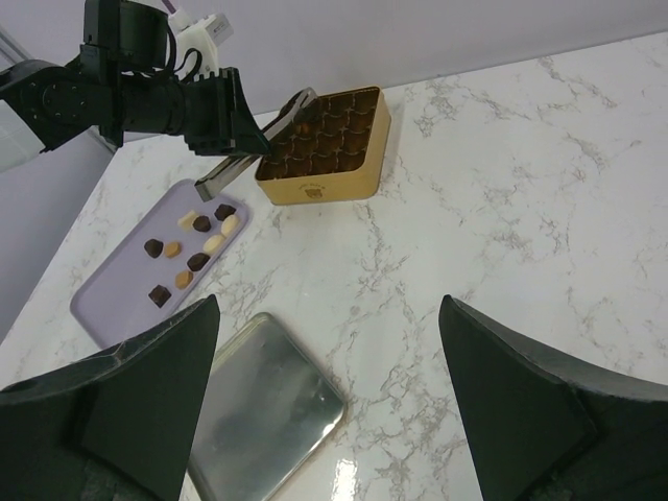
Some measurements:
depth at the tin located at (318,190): 593 millimeters
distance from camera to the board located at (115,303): 666 millimeters
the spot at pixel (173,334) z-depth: 108 millimeters
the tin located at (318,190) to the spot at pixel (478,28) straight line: 351 millimeters
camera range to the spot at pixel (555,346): 397 millimeters
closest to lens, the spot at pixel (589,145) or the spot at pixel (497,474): The spot at pixel (497,474)
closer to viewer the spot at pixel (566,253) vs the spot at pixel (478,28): The spot at pixel (566,253)
